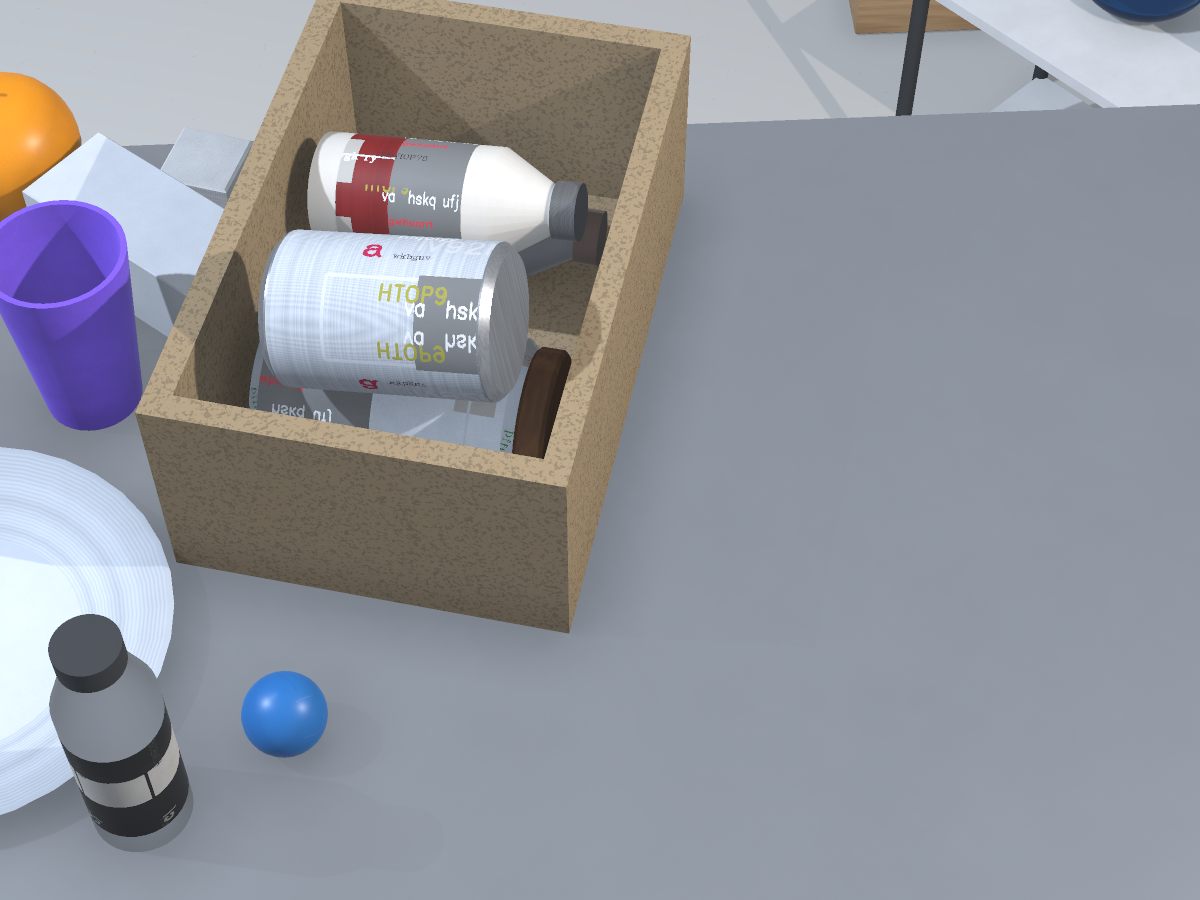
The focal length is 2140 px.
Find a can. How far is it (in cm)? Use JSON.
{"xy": [394, 314], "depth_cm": 95.7}
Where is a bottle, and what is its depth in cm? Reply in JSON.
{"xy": [438, 191], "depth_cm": 107.5}
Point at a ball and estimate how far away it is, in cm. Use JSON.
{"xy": [284, 714], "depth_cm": 96.9}
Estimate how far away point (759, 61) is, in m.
2.615
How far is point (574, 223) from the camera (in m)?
1.078
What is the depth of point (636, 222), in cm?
104.0
